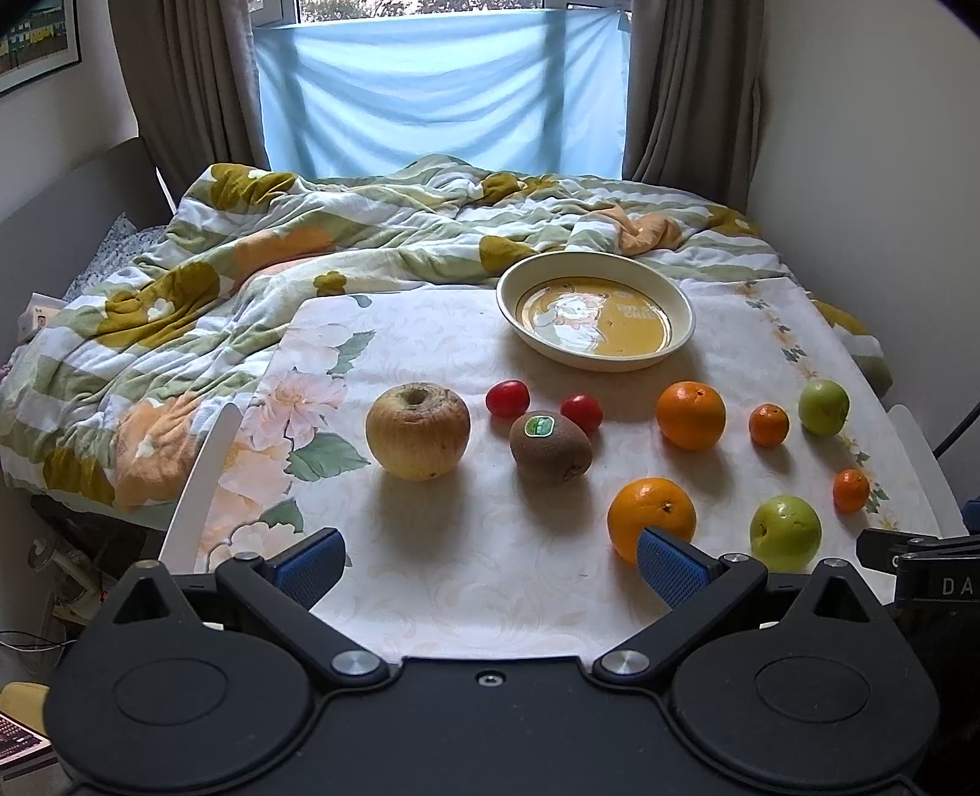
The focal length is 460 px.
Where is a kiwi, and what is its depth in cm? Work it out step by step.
Pixel: (552, 452)
Edges: (535, 411), (565, 481)
Size in the image = sqrt((565 - 535)**2 + (481 - 411)**2) = 76 px
True size ~ 5.2 cm
Distance = focal length * true size / size in the image = 460 * 5.2 / 76 = 31.5 cm
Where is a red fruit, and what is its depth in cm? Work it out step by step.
Pixel: (583, 410)
Edges: (567, 398), (600, 423)
Size in the image = sqrt((600 - 567)**2 + (423 - 398)**2) = 41 px
True size ~ 3.2 cm
Distance = focal length * true size / size in the image = 460 * 3.2 / 41 = 35.9 cm
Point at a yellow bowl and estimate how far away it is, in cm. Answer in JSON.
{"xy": [539, 269], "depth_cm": 48.1}
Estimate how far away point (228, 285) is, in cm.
85.6
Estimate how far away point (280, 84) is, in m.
1.137
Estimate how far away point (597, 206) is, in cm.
102.7
